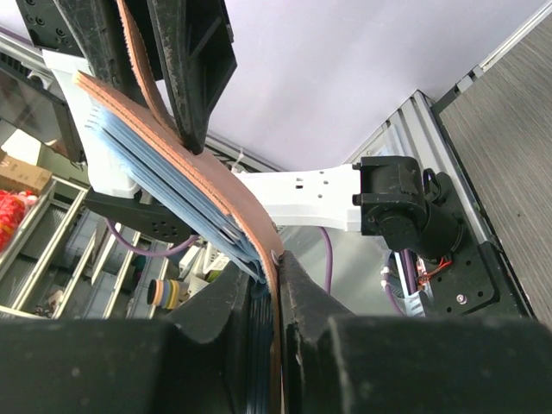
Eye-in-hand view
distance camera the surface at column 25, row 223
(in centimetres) 343.2 centimetres.
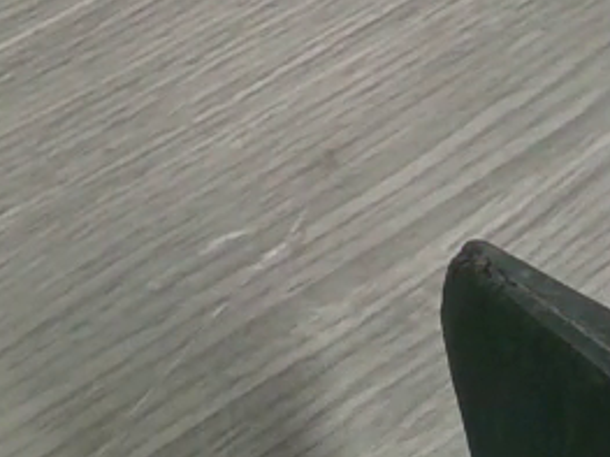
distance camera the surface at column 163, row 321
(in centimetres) 19.9 centimetres.
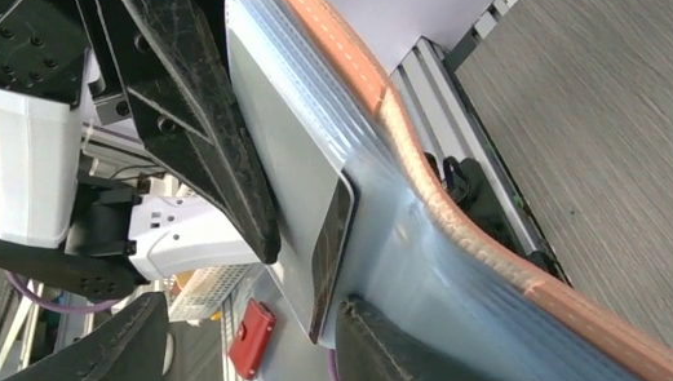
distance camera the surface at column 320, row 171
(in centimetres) 11.4 centimetres.
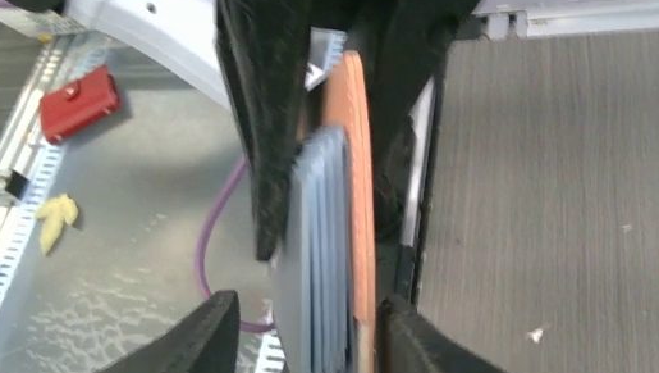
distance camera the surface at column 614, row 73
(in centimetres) 54.8 centimetres.
